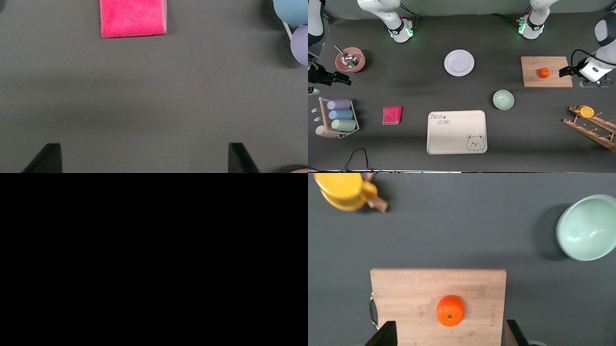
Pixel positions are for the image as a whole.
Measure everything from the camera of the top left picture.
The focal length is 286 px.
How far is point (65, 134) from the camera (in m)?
0.580
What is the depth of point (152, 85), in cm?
55.9
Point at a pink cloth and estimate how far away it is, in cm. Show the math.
Position in the image: (132, 3)
Edge pixels: (99, 4), (166, 0)
Size in pixels = sqrt((166 - 99)**2 + (4 - 0)**2) = 67 px
Actual size ~ 12.1 cm
Depth = focal length * actual size / size in pixels = 286 * 12.1 / 67 = 51.7 cm
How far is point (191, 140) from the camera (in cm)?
57.5
